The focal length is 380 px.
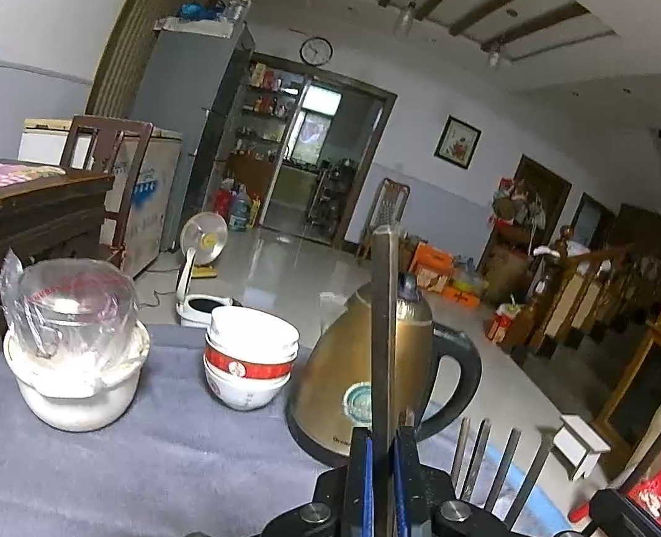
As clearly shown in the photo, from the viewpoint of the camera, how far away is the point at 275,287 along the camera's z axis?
278.3cm

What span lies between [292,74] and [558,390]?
4.291 meters

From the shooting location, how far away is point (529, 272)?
426.8cm

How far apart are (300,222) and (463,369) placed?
4.526m

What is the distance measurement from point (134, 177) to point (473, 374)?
135.9cm

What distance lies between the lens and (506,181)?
14.985 ft

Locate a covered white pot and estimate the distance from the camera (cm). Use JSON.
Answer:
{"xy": [76, 373], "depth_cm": 28.9}

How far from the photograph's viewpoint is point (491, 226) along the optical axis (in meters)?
4.714

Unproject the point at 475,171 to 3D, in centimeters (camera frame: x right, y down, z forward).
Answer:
(178.5, -130.0, 451.9)

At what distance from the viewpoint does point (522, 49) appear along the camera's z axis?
3.022 metres

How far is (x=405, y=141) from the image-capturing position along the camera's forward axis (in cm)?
438.1

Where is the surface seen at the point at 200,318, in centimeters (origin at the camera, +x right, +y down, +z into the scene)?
(-59.1, 20.5, 164.4)

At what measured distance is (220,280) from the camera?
2578mm

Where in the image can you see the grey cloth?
(35, 503)

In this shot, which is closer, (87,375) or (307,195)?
(87,375)

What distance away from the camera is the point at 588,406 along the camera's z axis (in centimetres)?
197.7

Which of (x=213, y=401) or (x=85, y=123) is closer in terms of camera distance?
(x=213, y=401)

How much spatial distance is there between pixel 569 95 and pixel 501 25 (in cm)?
160.7

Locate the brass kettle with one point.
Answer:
(362,380)

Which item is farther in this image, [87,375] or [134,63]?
[134,63]
